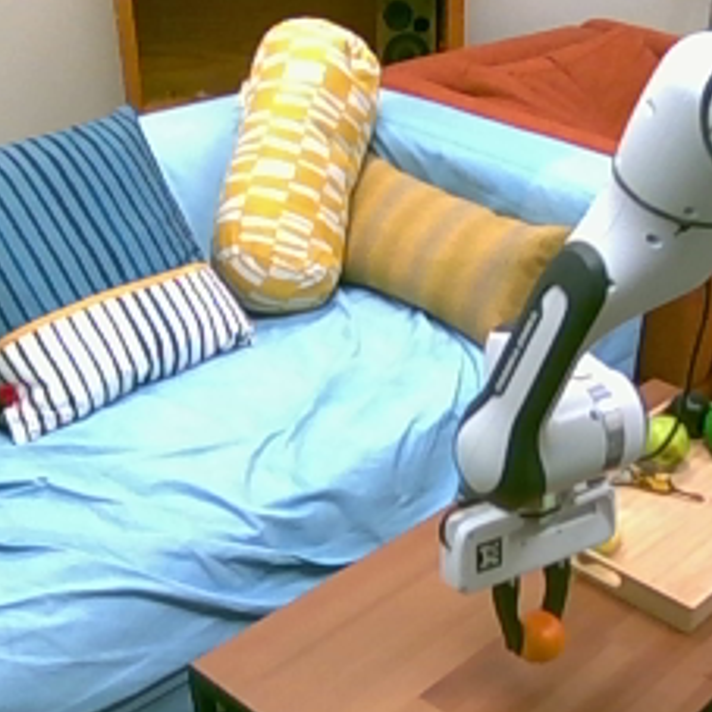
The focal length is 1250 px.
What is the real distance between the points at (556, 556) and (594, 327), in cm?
35.2
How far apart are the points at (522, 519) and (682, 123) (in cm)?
44.7
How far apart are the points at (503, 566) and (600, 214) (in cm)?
39.8
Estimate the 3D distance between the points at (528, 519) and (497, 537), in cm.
3.6
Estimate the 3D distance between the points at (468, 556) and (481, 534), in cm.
2.4
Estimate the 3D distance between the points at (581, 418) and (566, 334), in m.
0.120
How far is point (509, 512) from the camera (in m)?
1.210
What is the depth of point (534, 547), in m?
1.242
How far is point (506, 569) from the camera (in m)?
1.232
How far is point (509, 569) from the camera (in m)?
1.234
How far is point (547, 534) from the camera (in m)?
1.246
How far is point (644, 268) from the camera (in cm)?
93.6
